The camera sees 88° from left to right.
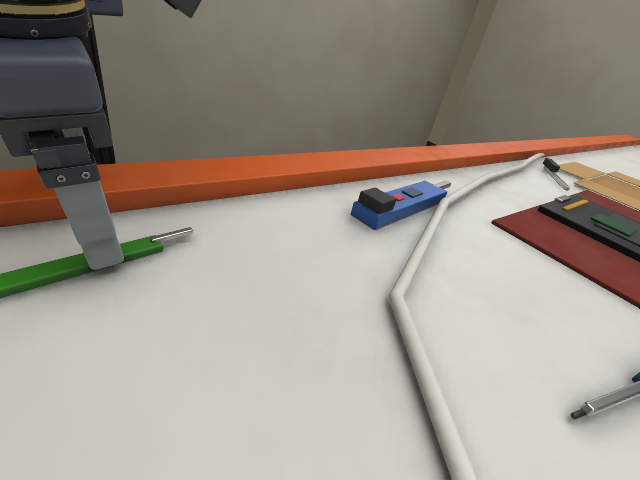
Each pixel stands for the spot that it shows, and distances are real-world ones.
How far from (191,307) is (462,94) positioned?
10.030ft

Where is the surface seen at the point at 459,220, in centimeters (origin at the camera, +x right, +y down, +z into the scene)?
(17.9, -2.5, 42.5)

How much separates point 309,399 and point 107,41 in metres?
1.903

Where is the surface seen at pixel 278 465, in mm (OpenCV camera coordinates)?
(-20, 108, 158)

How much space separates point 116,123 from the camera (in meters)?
1.696

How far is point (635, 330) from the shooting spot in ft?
0.986

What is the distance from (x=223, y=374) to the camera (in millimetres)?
191

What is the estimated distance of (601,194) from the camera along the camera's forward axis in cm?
62.8

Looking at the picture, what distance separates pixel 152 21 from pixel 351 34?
3.995 ft

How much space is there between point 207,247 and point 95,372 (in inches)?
4.98

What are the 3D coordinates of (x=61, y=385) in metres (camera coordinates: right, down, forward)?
(-0.132, 0.075, 0.170)

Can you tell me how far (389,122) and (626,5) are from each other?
5.003 feet

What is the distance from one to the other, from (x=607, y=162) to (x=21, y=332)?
1.241 m

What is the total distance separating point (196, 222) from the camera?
312 mm

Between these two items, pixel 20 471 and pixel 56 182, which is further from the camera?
pixel 56 182

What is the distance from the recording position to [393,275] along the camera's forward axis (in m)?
0.301

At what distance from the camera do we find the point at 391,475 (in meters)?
0.164

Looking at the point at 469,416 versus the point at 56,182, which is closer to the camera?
the point at 56,182

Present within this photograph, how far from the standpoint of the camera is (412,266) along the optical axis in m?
0.294

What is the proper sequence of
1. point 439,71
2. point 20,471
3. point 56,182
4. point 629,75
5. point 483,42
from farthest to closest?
point 439,71, point 483,42, point 629,75, point 56,182, point 20,471

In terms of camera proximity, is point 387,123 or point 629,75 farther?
point 387,123

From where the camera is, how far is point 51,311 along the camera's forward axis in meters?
0.205

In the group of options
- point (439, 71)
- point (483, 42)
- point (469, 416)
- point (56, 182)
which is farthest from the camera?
point (439, 71)
